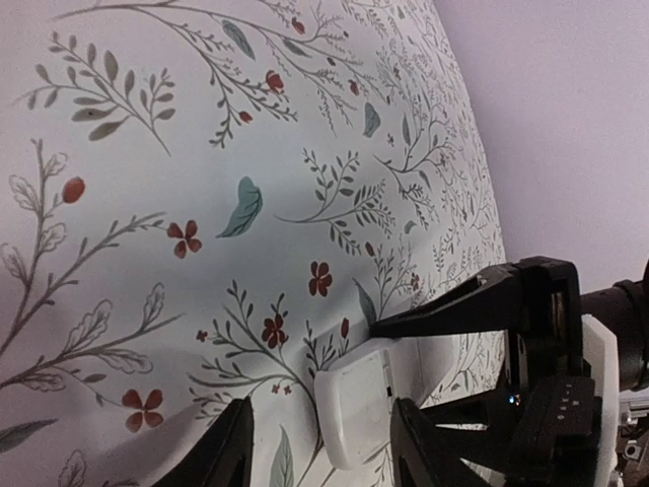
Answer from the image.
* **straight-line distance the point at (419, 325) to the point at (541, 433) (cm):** 8.9
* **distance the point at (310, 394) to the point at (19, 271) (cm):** 11.9
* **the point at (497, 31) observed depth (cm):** 54.6
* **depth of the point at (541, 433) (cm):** 6.4
